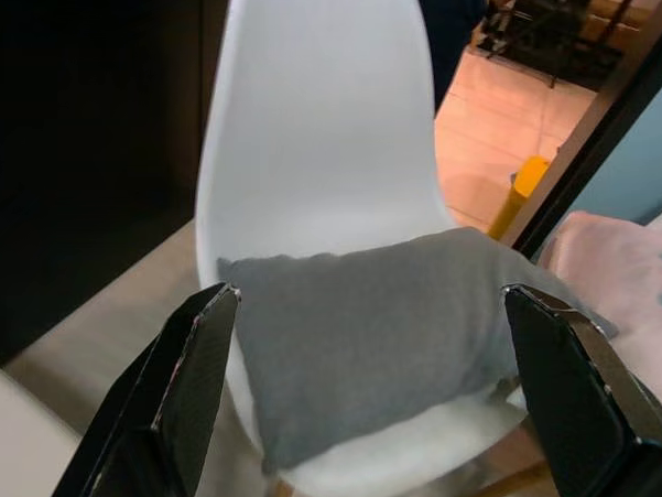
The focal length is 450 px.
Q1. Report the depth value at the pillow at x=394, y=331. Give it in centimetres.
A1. 45.2 cm.

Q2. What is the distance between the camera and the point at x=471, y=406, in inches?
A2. 20.6 in.

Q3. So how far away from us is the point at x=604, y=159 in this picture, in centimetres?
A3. 75.7 cm.

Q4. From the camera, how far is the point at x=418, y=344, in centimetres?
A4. 44.3 cm.

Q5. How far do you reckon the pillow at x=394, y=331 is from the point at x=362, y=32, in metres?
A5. 0.389 m.

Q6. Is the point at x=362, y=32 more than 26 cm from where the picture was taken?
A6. Yep.

